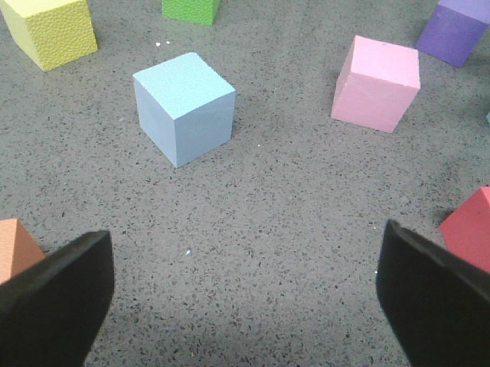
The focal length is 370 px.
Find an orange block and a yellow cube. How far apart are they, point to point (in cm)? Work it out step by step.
Orange block: at (21, 252), depth ≈ 21.3 cm
Yellow cube: at (53, 30), depth ≈ 35.4 cm
Difference across the image ≈ 18.3 cm
Depth difference = 35.4 - 21.3 = 14.1 cm
Straight-line distance = sqrt(difference across the image^2 + depth difference^2) = sqrt(18.3^2 + 14.1^2) = 23.1 cm
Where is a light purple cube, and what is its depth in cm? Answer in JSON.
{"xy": [458, 23], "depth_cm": 42.7}
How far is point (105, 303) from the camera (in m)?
0.095
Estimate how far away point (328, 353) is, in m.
0.246
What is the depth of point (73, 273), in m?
0.080
